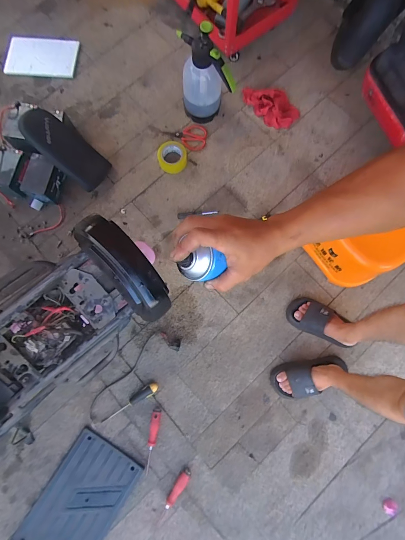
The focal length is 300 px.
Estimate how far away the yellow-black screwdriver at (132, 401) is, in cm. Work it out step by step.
Edges: (101, 420), (158, 389)
Physical size across the line of sight ≈ 21.6 cm
Apparent size = sqrt((158 - 101)^2 + (420 - 389)^2) = 65 px
Distance from the camera = focal length * physical size / apparent size = 300 * 21.6 / 65 = 99.7 cm
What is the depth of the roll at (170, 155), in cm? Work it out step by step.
Edges: (172, 140), (172, 174)
Physical size across the line of sight ≈ 13.0 cm
Apparent size = 174 - 140 = 34 px
Distance from the camera = focal length * physical size / apparent size = 300 * 13.0 / 34 = 114.7 cm
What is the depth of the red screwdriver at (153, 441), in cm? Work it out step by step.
Edges: (157, 408), (146, 474)
Physical size across the line of sight ≈ 22.4 cm
Apparent size = sqrt((157 - 146)^2 + (474 - 408)^2) = 67 px
Distance from the camera = focal length * physical size / apparent size = 300 * 22.4 / 67 = 100.3 cm
